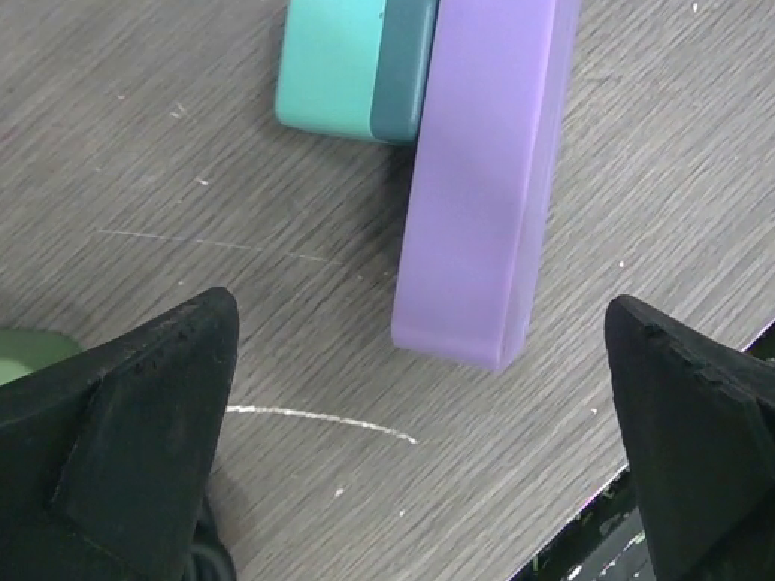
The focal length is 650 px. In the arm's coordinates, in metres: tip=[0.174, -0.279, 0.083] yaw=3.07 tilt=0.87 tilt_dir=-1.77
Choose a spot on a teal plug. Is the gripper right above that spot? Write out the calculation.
Teal plug: at (357, 29)
Spot straight below the gripper: (409, 294)
Gap right in the image ≈ -0.013 m
Gap up in the image ≈ 0.071 m
Image right, in the arm's axes = (cos(yaw), sin(yaw)) = (cos(3.07), sin(3.07)) = (-0.997, 0.072)
Image up, in the arm's axes = (-sin(yaw), cos(yaw)) = (-0.072, -0.997)
Move = gap right * image right + gap up * image up = -0.013 * (-0.997, 0.072) + 0.071 * (-0.072, -0.997) = (0.008, -0.072) m
Goal = tip + move = (0.174, -0.279) + (0.008, -0.072) = (0.182, -0.351) m
Distance to move = sqrt(0.008^2 + (-0.072)^2) = 0.072 m
Lined up (within 0.02 m)? 0.072 >= 0.02, so no
